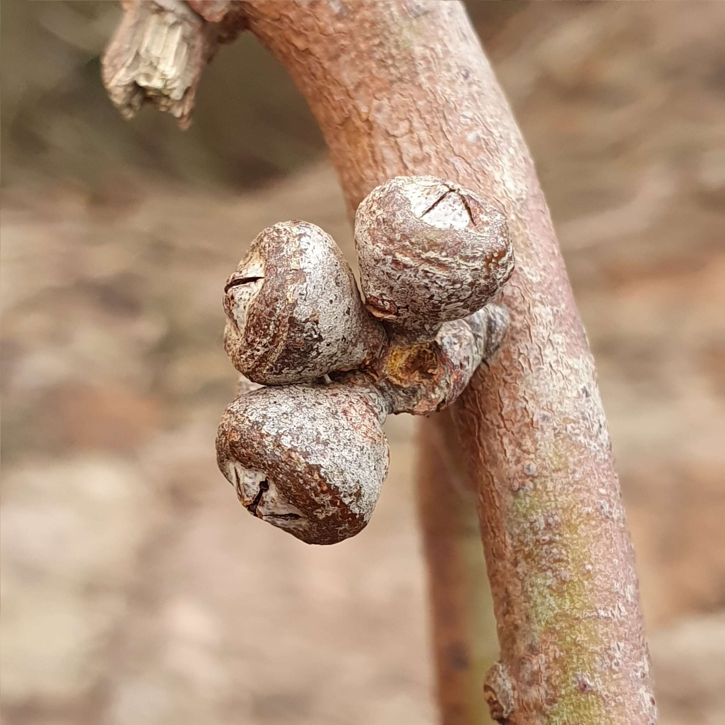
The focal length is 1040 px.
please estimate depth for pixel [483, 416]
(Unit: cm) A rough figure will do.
6 centimetres

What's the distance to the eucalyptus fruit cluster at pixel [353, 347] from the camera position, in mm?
56 millimetres

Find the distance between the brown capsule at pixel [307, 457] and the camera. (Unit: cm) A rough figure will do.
5 centimetres

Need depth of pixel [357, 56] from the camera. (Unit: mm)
69 millimetres

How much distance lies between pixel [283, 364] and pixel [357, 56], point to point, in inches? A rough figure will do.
1 inch

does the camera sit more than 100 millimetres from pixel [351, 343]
no

